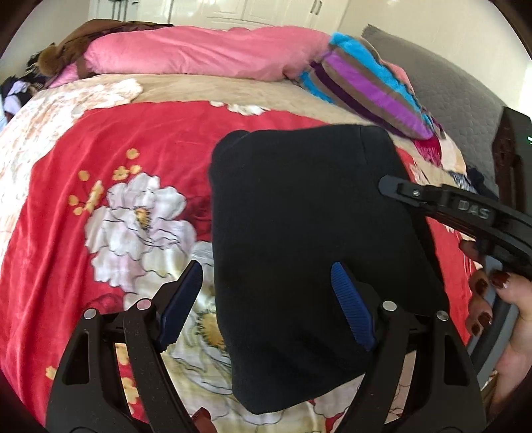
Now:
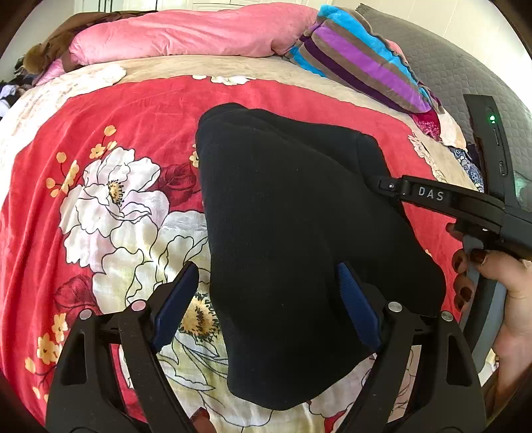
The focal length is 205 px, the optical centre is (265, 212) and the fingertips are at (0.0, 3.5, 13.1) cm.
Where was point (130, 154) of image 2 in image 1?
[155, 181]
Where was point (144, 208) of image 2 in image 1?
[172, 236]
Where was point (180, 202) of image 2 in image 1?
[205, 232]
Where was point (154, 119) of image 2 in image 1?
[176, 146]
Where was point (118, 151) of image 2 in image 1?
[143, 176]
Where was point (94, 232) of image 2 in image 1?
[124, 255]
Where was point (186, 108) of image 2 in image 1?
[206, 138]
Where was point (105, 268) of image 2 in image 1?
[136, 289]
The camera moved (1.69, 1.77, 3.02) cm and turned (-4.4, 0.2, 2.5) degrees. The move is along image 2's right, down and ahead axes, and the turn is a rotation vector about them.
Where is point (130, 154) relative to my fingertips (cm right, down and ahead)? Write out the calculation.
Same point in image 1: (155, 181)
Lens distortion: too large to triangulate
Depth ≈ 19.5 cm
Right of the camera ≈ -15.8 cm
Down from the camera ≈ -6.8 cm
From the fingertips = (right, down, depth) - fingertips = (-15.8, -6.8, 19.5) - (0.0, 3.5, 13.1) = (-15.8, -10.3, 6.4) cm
Would the fingertips close on that exact spot? no
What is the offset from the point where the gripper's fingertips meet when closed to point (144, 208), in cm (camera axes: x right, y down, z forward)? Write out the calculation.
Same point in image 1: (172, 236)
Lens distortion: too large to triangulate
Depth ≈ 16.7 cm
Right of the camera ≈ -11.2 cm
Down from the camera ≈ -0.4 cm
From the fingertips = (right, down, depth) - fingertips = (-11.2, -0.4, 16.7) - (0.0, 3.5, 13.1) = (-11.2, -3.9, 3.6) cm
Would the fingertips close on that exact spot? no
